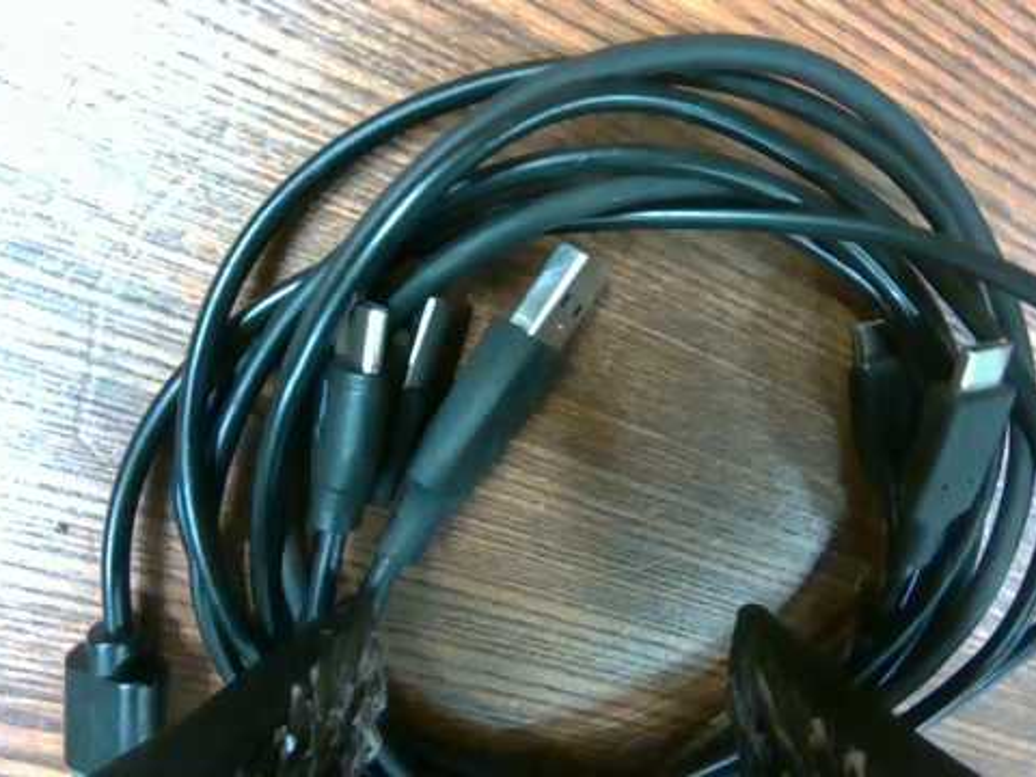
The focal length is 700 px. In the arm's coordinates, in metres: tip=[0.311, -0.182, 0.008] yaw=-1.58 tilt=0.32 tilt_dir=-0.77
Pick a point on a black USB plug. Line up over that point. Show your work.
Black USB plug: pixel (510, 370)
Spot straight below the gripper: (527, 567)
Gap right in the image: about -0.005 m
Gap up in the image: about 0.036 m
Image right, in the arm's axes = (cos(yaw), sin(yaw)) = (cos(-1.58), sin(-1.58)) = (-0.009, -1.000)
Image up, in the arm's axes = (-sin(yaw), cos(yaw)) = (1.000, -0.009)
Move = gap right * image right + gap up * image up = -0.005 * (-0.009, -1.000) + 0.036 * (1.000, -0.009) = (0.036, 0.005) m
Goal = tip + move = (0.311, -0.182) + (0.036, 0.005) = (0.347, -0.177) m
Distance to move = sqrt(0.036^2 + 0.005^2) = 0.036 m
Lined up before moving (within 0.02 m)? 0.036 >= 0.02, so no
